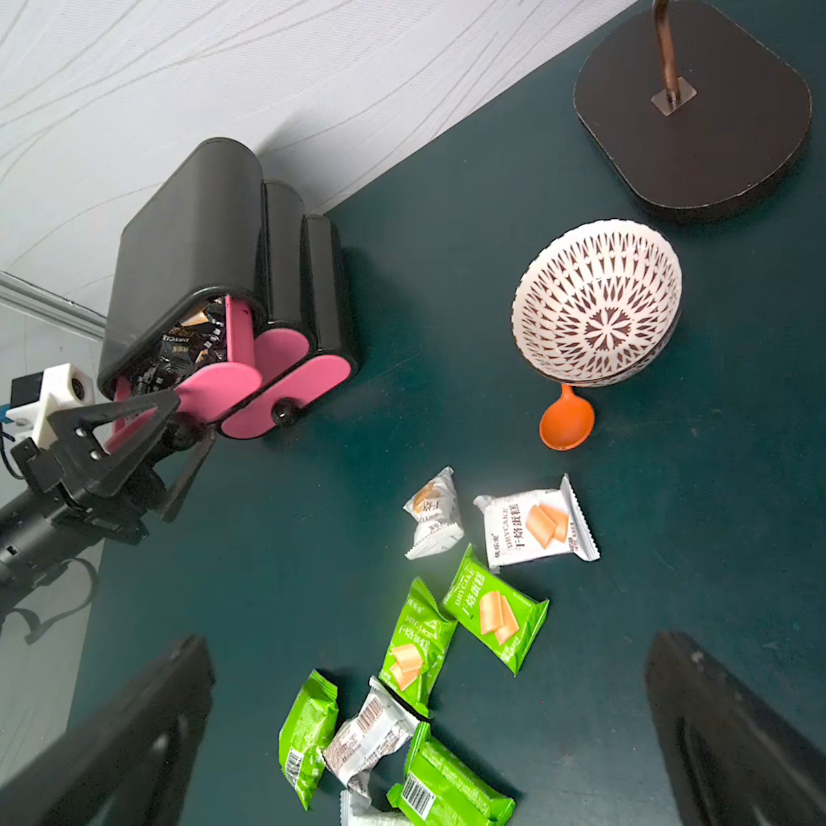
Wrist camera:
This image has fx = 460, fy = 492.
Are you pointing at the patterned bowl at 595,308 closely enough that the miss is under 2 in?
No
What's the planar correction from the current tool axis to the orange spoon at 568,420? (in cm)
The gripper should go 11.5 cm right and 8.1 cm down.
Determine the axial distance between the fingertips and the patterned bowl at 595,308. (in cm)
29.0 cm in the pointing direction.
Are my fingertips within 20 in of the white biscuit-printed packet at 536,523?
Yes
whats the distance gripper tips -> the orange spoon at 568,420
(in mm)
It measures 289 mm.
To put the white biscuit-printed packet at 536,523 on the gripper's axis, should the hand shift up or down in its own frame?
It's down in the gripper's frame.
